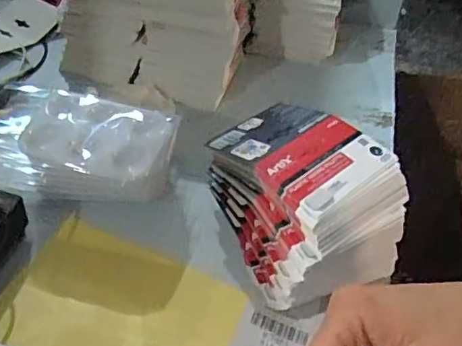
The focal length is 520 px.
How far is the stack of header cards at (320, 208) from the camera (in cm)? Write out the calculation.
Edges: (276, 103), (360, 281)
Real size ~ 17.0 cm
Size in pixels = sqrt((360 - 276)**2 + (281 - 103)**2) = 197 px
Depth = focal length * real size / size in pixels = 520 * 17.0 / 197 = 44.9 cm
